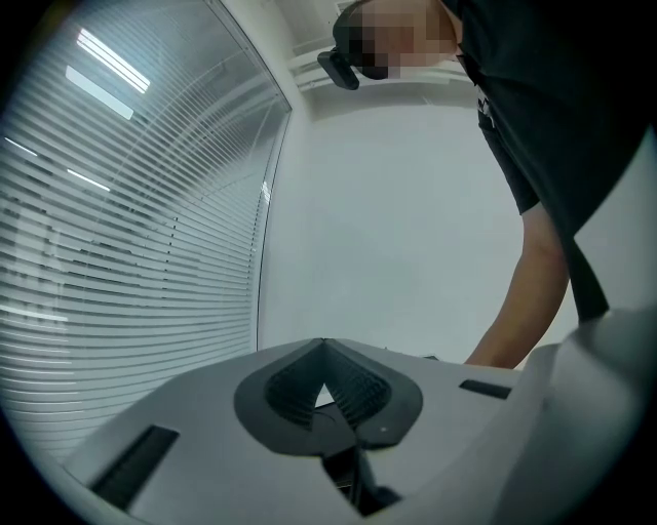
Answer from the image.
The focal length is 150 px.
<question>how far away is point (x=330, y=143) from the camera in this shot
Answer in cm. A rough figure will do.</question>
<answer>105 centimeters.</answer>
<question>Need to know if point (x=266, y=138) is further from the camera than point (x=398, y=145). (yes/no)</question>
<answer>No.</answer>
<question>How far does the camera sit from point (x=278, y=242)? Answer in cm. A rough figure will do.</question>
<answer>74 centimeters.</answer>
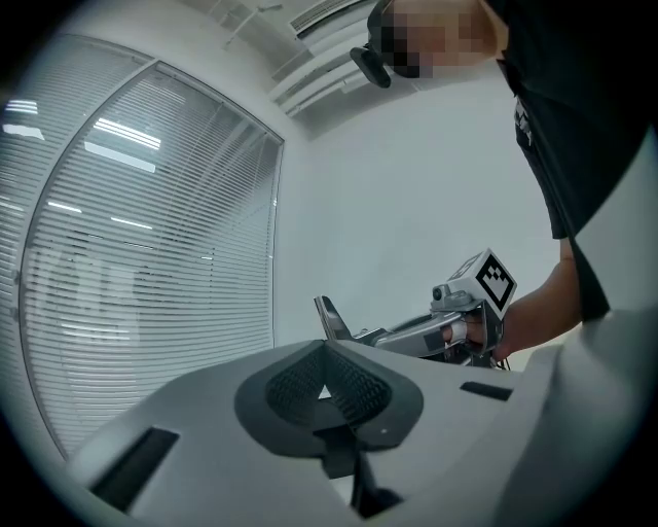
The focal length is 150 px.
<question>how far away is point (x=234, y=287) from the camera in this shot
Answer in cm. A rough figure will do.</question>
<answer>68 centimeters.</answer>
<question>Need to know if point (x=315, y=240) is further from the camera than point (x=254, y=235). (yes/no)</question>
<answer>Yes.</answer>
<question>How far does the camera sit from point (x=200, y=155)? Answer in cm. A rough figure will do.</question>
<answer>56 centimeters.</answer>
